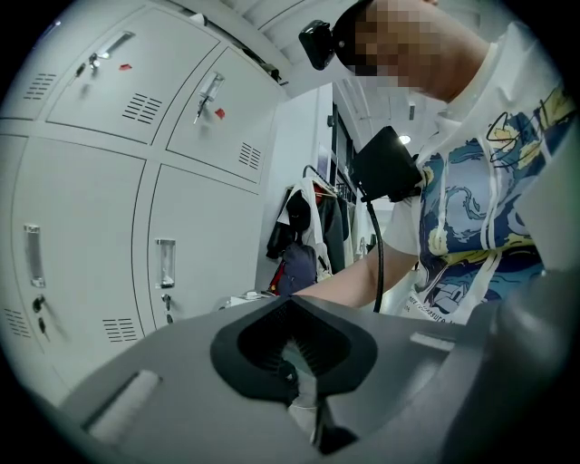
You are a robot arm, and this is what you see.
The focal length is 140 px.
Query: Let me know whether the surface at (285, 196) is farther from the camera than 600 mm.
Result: Yes.
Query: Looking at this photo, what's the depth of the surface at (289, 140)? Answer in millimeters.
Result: 1144 mm.
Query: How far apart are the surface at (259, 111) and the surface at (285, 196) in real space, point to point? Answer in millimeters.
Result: 792 mm.
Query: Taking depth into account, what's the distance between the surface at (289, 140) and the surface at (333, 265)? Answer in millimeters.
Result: 1184 mm.
